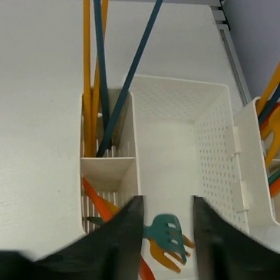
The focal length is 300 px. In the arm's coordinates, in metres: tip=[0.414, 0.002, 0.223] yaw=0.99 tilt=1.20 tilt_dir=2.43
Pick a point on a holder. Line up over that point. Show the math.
Holder: pixel (219, 139)
Where the gripper would land: (108, 236)
Gap right in the image ≈ 0.113 m
Gap up in the image ≈ 0.108 m
Image right, in the arm's axes = (cos(yaw), sin(yaw)) = (cos(0.99), sin(0.99)) = (0.549, 0.836)
Image up, in the arm's axes = (-sin(yaw), cos(yaw)) = (-0.836, 0.549)
Move = gap right * image right + gap up * image up = 0.113 * (0.549, 0.836) + 0.108 * (-0.836, 0.549) = (-0.028, 0.154) m
Target = tip + move = (0.414, 0.002) + (-0.028, 0.154) = (0.386, 0.156) m
Distance to move = sqrt((-0.028)^2 + 0.154^2) = 0.157 m
Already lined up (within 0.02 m)? 0.157 >= 0.02, so no
